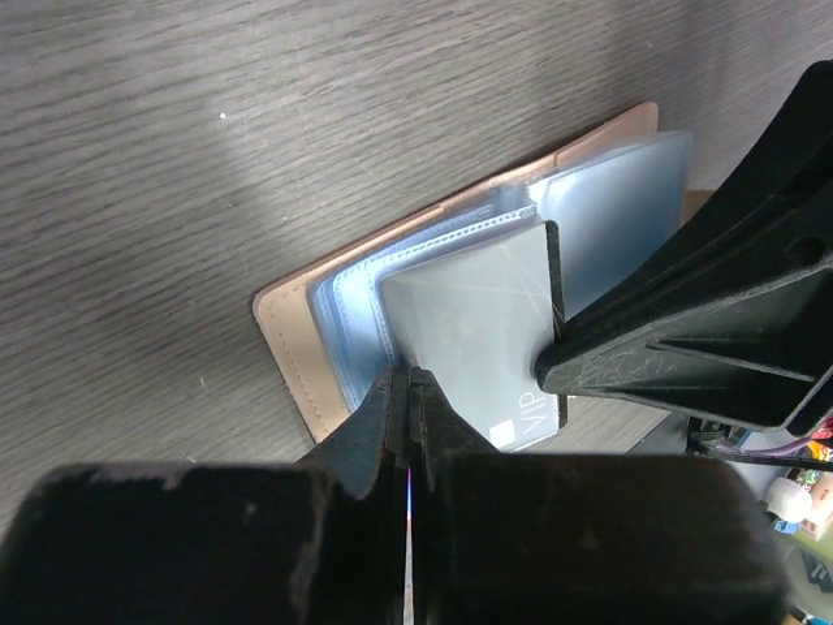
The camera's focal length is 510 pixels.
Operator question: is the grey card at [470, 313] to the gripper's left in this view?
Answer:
nope
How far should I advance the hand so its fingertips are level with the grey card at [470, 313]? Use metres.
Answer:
~0.014m
